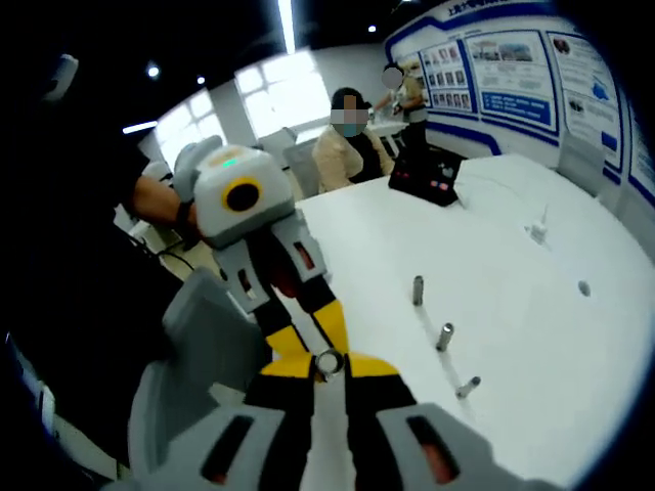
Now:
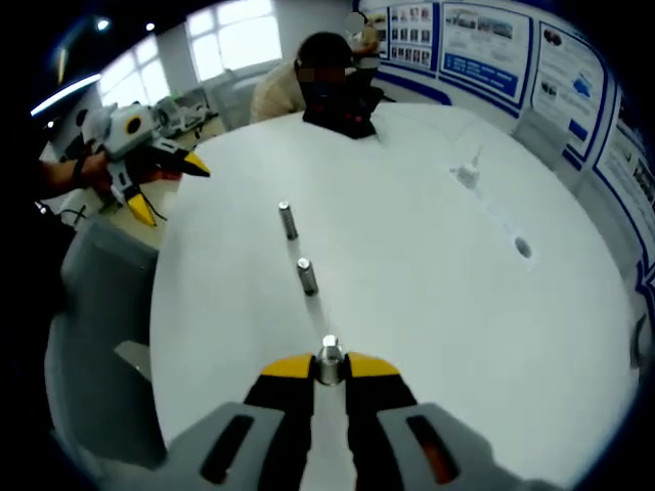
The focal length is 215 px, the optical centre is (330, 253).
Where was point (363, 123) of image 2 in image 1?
[448, 191]
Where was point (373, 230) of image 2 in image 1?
[478, 293]
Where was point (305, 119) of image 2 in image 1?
[391, 185]
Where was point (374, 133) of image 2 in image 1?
[456, 199]
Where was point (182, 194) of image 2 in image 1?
hidden
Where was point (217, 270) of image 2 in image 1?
[349, 333]
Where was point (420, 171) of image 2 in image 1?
[502, 234]
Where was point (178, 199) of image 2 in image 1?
hidden
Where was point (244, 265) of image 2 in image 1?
[376, 329]
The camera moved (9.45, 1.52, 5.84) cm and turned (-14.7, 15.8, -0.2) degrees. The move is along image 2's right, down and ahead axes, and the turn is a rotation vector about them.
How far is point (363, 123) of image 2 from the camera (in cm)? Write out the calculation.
In image 1: (448, 191)
Lens distortion: too large to triangulate
Depth ≈ 43.0 cm
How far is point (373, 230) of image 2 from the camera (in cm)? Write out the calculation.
In image 1: (478, 293)
Lens distortion: too large to triangulate
Depth ≈ 28.9 cm
